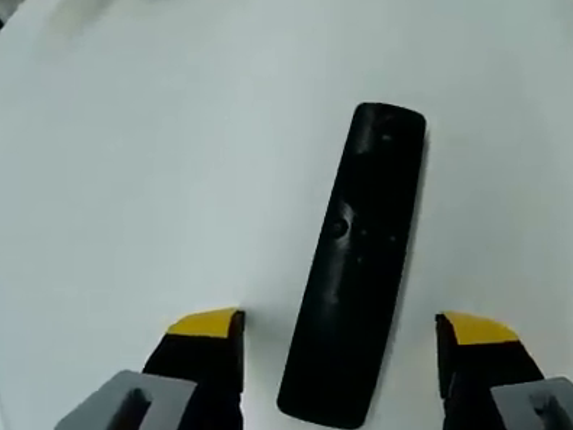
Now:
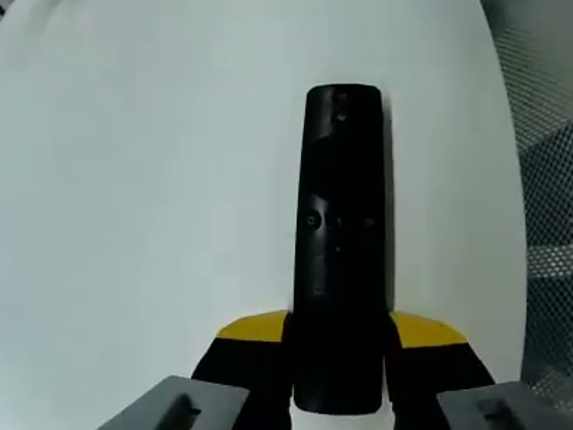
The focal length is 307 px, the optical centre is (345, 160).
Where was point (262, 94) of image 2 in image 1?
[560, 191]
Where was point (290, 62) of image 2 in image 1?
[567, 157]
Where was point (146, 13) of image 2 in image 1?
[339, 50]
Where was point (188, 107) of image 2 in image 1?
[496, 205]
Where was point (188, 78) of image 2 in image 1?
[479, 166]
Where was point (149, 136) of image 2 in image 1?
[454, 243]
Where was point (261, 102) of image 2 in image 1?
[561, 199]
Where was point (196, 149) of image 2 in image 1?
[522, 254]
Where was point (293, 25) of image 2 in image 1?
[551, 114]
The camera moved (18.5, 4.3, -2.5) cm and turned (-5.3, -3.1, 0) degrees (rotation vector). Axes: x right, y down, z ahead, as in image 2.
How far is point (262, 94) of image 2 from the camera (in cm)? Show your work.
Match in image 1: (560, 191)
Lens distortion: too large to triangulate
Estimated depth ≈ 17.0 cm
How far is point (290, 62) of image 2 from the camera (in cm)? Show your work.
Match in image 1: (567, 157)
Lens distortion: too large to triangulate
Estimated depth ≈ 17.7 cm
